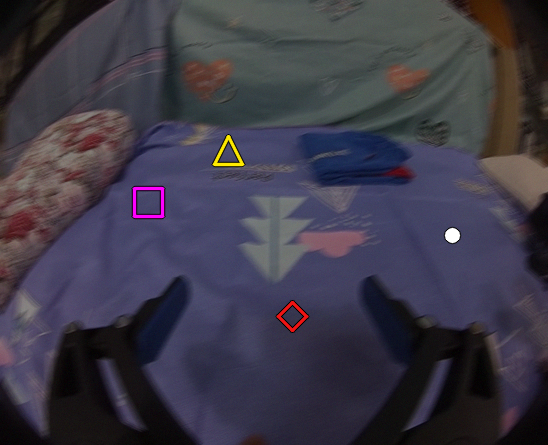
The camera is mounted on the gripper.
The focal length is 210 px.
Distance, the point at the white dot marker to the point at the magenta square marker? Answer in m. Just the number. 0.539
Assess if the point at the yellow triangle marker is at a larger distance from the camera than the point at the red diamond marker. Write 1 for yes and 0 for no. 1
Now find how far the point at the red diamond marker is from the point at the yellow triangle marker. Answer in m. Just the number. 0.395
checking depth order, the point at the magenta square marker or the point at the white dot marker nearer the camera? point at the white dot marker
